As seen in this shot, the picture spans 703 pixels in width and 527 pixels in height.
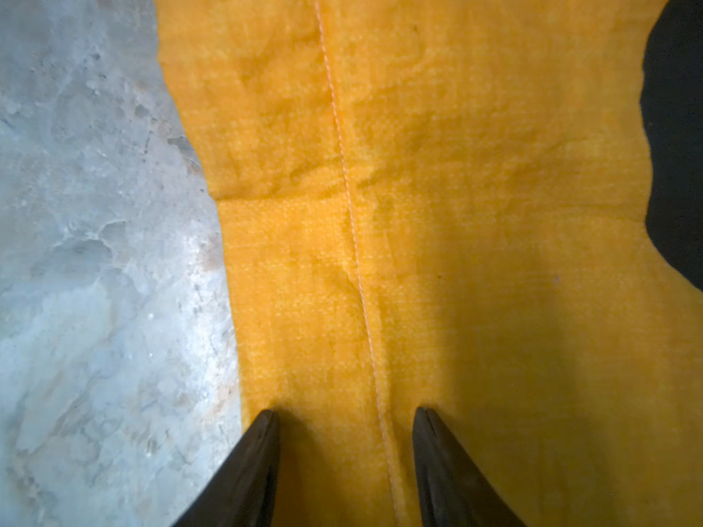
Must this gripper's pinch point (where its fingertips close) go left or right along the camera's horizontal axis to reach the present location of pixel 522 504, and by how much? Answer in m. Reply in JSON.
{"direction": "right", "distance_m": 0.055}

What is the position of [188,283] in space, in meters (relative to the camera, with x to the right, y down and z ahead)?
(-0.057, 0.007, 0.101)

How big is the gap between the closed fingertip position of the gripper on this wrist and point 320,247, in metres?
0.055

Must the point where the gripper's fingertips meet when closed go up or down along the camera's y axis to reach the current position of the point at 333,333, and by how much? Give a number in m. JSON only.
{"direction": "up", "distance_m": 0.029}

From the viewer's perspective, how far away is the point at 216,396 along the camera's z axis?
0.097 m

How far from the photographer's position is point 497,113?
9.8cm

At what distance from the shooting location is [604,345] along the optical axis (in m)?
0.100

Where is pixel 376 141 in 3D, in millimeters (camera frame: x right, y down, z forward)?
(8, -36, 93)

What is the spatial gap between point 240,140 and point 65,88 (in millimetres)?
75

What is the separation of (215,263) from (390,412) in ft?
0.243

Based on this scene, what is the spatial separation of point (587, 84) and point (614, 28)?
0.88 inches

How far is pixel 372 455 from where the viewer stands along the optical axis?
0.299 feet

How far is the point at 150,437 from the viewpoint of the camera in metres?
0.095

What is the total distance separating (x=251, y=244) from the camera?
0.319ft

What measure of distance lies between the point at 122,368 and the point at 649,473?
0.171 metres

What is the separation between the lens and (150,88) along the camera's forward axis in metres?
0.105

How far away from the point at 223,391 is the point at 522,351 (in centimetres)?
9.8

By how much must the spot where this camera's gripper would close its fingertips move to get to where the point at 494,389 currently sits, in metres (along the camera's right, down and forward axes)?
(0.049, -0.013, 0.000)

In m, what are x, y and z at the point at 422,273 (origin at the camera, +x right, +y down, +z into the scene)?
(0.023, 0.003, 0.097)

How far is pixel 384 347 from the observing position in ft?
0.309

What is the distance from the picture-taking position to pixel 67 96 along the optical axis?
10.3 centimetres
